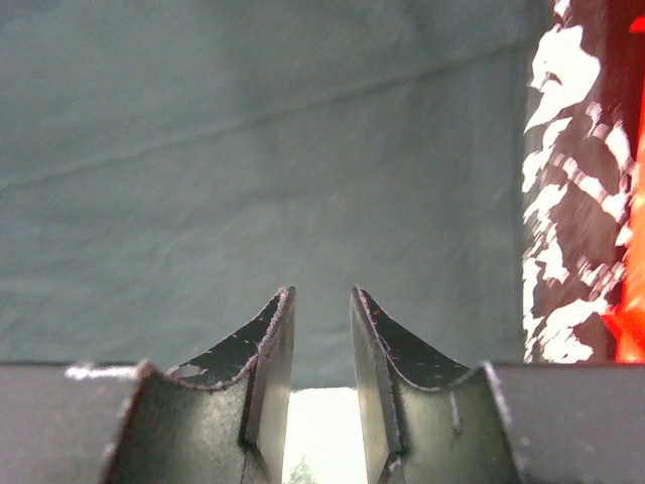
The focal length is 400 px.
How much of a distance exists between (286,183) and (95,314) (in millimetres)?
184

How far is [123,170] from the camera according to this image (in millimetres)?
235

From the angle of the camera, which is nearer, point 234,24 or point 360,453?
point 234,24

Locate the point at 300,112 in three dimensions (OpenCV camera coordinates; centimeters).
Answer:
(-1.3, -7.0, 20.6)

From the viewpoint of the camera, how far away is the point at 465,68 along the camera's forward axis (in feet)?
0.611

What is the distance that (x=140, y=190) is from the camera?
23.9cm

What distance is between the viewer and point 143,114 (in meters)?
0.218

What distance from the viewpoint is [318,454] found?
12.83 inches

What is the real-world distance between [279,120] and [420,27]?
82 millimetres

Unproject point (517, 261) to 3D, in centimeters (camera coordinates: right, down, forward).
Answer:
(11.0, 0.9, 22.6)

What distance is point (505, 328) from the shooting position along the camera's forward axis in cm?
24.7

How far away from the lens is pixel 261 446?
76mm

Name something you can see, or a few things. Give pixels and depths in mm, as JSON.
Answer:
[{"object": "cloth", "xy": [252, 151], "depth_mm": 219}]

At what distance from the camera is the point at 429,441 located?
0.053 meters

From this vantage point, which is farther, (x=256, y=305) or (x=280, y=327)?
(x=256, y=305)

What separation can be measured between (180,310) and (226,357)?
0.209 metres

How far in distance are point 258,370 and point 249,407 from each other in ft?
0.038

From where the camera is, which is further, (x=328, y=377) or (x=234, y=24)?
(x=328, y=377)
